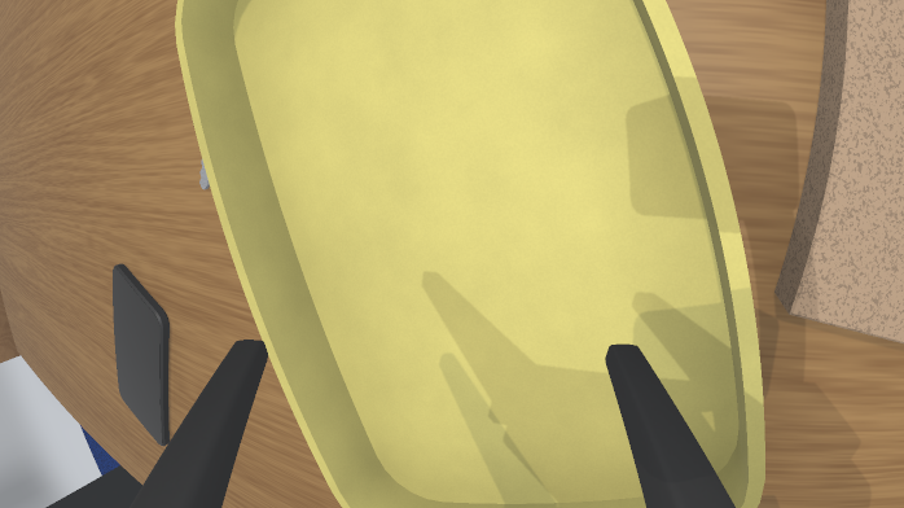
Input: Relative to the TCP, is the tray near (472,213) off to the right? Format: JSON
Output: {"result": true}
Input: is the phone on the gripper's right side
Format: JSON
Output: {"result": false}
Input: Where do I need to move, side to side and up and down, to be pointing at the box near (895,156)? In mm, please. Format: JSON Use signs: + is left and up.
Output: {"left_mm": -122, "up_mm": 48}
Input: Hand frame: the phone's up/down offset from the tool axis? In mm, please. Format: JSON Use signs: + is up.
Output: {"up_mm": -156}
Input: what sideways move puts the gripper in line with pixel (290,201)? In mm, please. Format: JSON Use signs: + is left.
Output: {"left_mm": 64}
